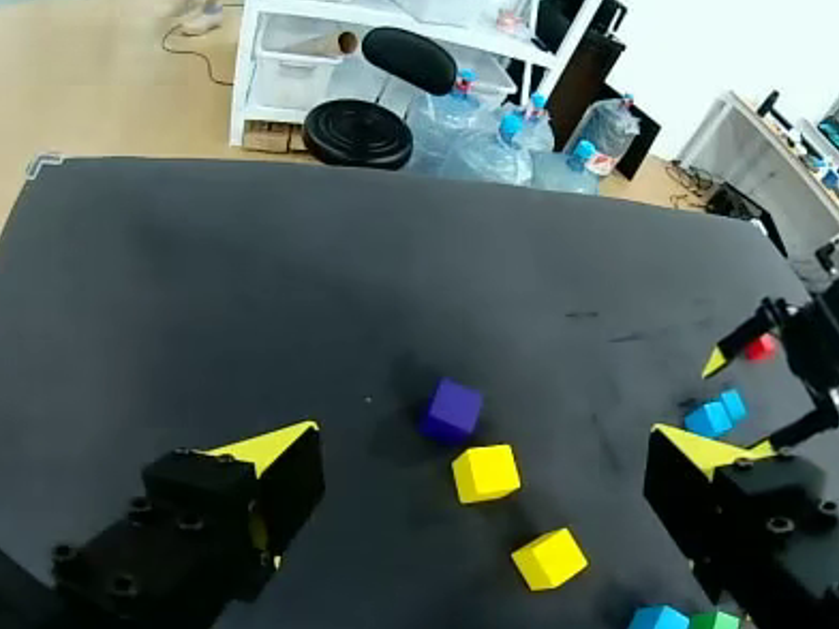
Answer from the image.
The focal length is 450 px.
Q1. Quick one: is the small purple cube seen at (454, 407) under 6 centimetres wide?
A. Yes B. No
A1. A.

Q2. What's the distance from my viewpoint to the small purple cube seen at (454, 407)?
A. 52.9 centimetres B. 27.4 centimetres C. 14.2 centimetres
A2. B.

